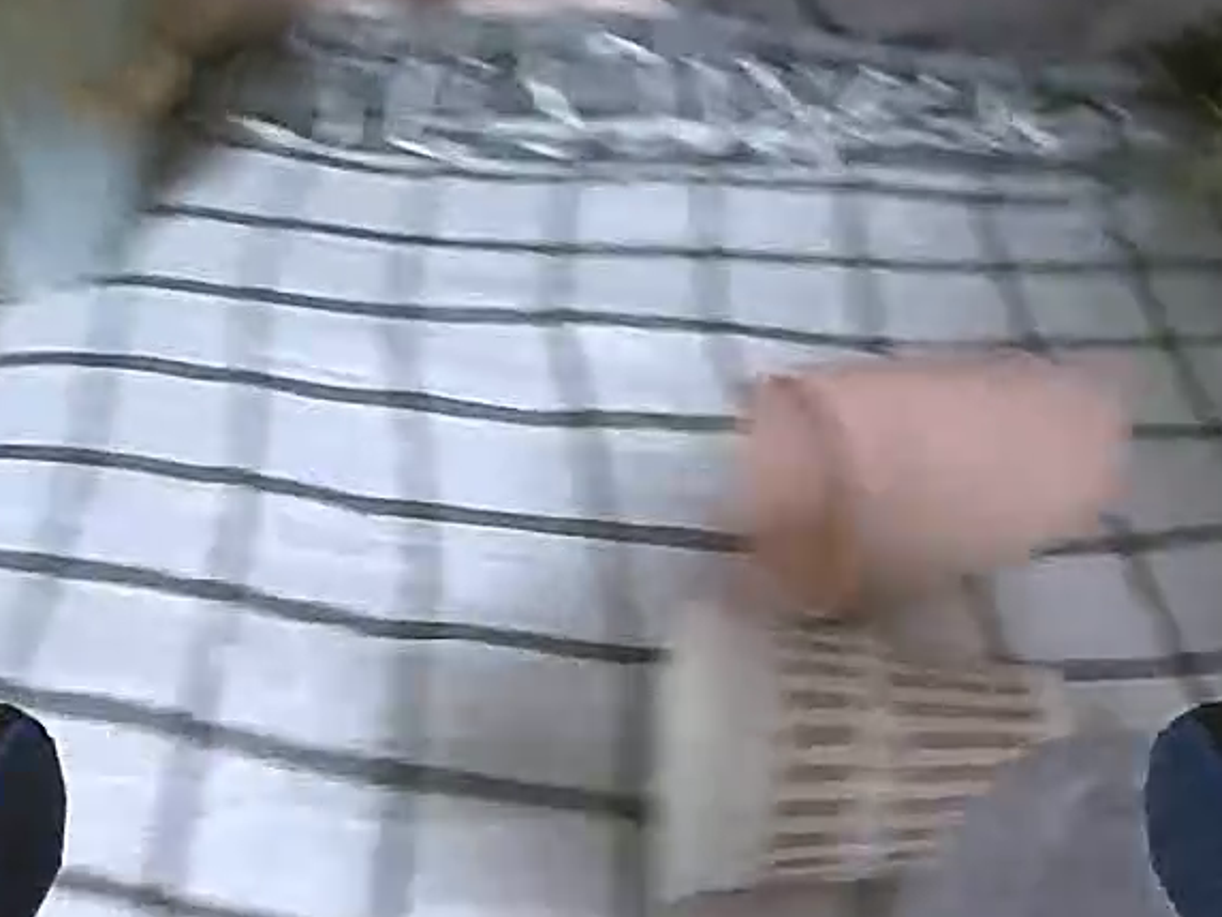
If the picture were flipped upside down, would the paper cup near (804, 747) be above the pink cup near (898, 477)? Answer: yes
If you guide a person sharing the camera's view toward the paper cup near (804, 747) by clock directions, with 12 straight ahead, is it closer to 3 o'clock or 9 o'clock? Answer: 3 o'clock
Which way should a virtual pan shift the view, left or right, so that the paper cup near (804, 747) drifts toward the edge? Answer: left
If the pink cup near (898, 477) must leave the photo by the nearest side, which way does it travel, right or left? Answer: right
